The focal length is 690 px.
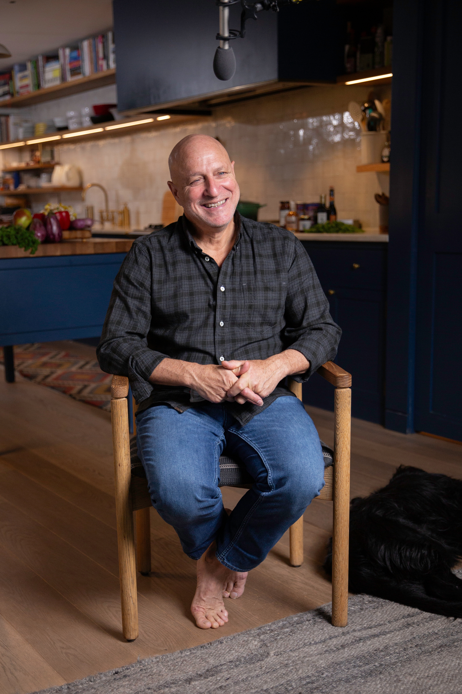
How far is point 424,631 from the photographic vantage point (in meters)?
1.73

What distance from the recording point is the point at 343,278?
11.6 feet

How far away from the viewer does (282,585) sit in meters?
1.98

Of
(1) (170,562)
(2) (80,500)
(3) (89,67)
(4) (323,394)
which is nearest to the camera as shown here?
(1) (170,562)

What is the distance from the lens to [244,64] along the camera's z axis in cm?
380

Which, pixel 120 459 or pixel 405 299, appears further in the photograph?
pixel 405 299

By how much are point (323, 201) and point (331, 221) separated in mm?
216

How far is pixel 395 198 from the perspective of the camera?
10.6 feet

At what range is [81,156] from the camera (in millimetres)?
6723

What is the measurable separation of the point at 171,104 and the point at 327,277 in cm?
179

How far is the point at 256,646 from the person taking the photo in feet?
5.53

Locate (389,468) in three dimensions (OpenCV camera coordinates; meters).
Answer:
(0.65, 0.49, 2.83)

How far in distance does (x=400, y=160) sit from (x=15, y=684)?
2615 millimetres

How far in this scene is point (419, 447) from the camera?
3.10 metres

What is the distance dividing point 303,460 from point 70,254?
1774 mm

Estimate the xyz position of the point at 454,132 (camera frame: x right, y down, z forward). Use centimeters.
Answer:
(97, -93, 300)

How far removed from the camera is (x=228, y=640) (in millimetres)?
1710

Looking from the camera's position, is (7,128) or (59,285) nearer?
(59,285)

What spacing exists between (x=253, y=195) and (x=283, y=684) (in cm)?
371

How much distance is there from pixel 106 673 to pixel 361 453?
5.56 feet

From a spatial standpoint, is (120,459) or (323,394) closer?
(120,459)

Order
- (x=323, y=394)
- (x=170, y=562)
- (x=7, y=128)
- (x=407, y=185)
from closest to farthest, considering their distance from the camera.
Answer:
(x=170, y=562) → (x=407, y=185) → (x=323, y=394) → (x=7, y=128)

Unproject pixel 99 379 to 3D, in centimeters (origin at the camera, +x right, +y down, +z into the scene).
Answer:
(-87, 22, 456)
